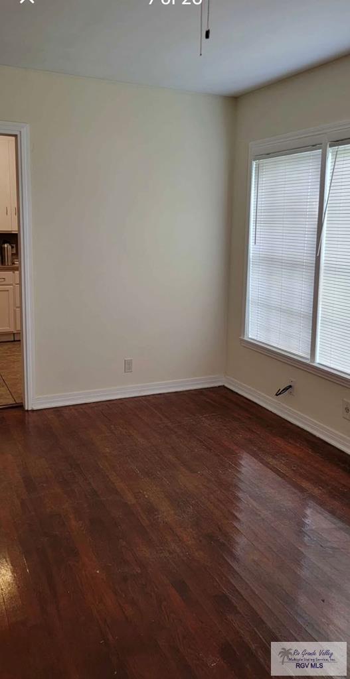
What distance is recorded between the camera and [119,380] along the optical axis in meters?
4.79

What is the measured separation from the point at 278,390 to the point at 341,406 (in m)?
0.75

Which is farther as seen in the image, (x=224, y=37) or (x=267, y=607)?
(x=224, y=37)

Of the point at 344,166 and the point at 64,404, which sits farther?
the point at 64,404

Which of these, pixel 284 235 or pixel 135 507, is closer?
pixel 135 507

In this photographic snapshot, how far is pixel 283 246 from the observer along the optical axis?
14.0 feet

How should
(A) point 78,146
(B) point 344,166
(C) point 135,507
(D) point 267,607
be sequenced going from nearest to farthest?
(D) point 267,607 → (C) point 135,507 → (B) point 344,166 → (A) point 78,146

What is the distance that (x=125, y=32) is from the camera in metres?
3.12

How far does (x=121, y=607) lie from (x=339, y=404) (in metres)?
2.19

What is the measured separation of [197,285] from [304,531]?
106 inches

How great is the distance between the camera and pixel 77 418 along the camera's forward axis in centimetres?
427

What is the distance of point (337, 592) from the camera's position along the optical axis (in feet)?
7.56

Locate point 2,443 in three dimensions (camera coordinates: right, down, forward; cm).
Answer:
(-120, 73, 377)

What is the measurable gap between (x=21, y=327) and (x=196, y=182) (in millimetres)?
1979

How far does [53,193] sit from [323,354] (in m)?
2.41

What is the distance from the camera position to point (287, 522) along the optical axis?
2836mm

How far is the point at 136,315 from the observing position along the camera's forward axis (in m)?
4.75

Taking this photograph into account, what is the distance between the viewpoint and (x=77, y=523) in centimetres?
276

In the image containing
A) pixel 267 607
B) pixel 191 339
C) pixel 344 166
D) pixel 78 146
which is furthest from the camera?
pixel 191 339

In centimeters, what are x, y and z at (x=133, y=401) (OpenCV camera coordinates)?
(-36, 54, 473)

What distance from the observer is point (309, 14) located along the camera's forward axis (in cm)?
280

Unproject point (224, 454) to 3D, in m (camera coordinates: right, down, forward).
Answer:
(0.34, 0.78, 3.67)

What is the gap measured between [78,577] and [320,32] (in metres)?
3.11
